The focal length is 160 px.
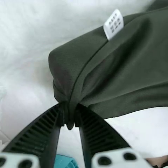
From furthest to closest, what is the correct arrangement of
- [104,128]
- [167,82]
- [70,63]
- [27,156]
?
1. [167,82]
2. [70,63]
3. [104,128]
4. [27,156]

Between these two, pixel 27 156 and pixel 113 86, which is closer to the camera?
pixel 27 156

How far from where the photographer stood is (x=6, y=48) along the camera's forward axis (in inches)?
5.90

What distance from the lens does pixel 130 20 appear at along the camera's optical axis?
0.136 m

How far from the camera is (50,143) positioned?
0.295 ft

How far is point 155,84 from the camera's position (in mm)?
171

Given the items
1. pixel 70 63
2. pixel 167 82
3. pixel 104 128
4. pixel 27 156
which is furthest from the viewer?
pixel 167 82

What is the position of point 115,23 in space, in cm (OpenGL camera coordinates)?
(2.6, 5.0, -13.3)

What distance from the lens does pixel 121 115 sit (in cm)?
18.7

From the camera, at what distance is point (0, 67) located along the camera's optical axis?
158 millimetres

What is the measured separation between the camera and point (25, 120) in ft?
0.626

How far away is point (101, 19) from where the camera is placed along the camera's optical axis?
146mm

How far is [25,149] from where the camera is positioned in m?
0.081

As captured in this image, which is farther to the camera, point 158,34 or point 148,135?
point 148,135

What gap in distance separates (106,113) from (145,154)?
0.362 feet

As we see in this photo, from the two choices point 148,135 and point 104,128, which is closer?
point 104,128

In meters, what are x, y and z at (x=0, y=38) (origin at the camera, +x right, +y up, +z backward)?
(-0.077, 0.042, -0.145)

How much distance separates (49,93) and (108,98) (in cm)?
6.6

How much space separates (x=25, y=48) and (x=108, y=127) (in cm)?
10.7

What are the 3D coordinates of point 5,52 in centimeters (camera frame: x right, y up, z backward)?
(-7.6, 3.1, -15.2)

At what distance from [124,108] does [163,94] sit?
0.044 meters

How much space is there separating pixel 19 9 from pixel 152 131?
0.211 meters

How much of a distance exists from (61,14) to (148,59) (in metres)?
0.092
